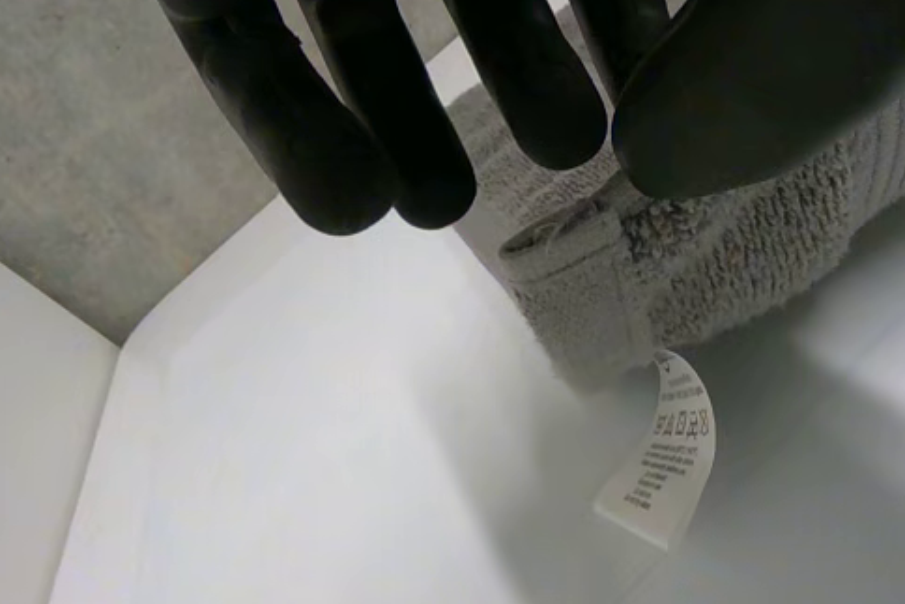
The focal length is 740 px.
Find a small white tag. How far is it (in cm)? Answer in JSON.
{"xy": [653, 496], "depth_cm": 17.4}
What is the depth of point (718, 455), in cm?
17.1
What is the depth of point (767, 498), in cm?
15.7
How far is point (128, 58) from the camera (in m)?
0.563
